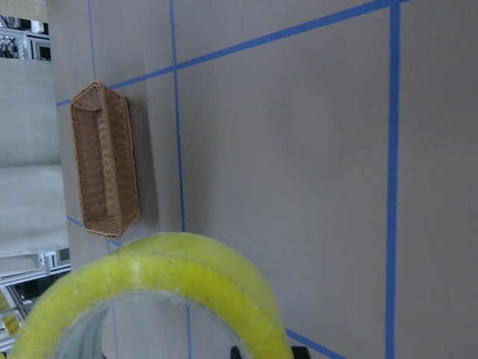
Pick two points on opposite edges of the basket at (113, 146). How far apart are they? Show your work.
Actual size ≈ 32.9 cm
Edge pixels: (95, 81), (113, 238)
Apparent size = √((113 - 95)² + (238 - 81)²) = 158 px
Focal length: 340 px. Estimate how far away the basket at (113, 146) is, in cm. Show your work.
Depth = focal length × actual size / apparent size = 340 × 32.9 / 158 = 70.8 cm
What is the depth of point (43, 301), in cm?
12.4
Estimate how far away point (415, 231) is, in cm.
33.6
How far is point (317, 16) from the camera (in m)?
0.398
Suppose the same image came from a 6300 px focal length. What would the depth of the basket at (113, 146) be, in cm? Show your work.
Depth = focal length × actual size / apparent size = 6300 × 32.9 / 158 = 1311.8 cm
